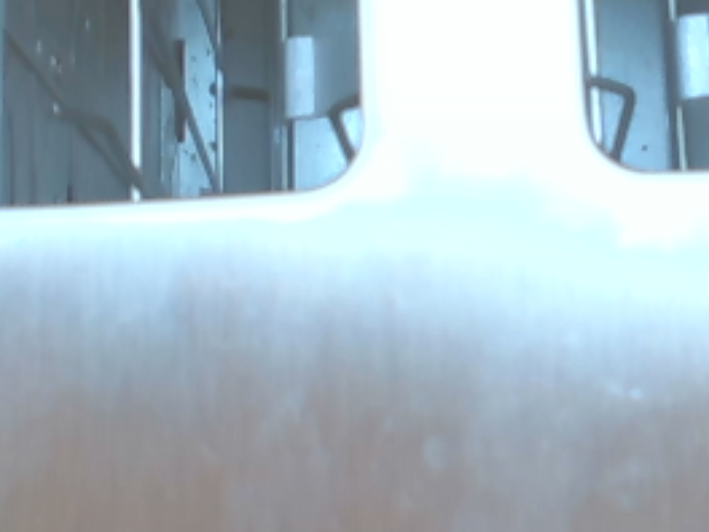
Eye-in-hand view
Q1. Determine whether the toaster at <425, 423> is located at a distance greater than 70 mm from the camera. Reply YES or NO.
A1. YES.

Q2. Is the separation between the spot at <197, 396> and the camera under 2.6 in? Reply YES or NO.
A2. NO.

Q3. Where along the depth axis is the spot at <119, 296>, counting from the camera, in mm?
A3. I'd estimate 122 mm.

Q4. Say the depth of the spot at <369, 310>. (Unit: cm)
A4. The camera is 12.0 cm from the spot at <369, 310>.

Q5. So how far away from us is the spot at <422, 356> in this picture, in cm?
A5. 11.9 cm or so.

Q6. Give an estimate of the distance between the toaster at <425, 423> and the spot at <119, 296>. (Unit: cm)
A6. They're about 2.5 cm apart.

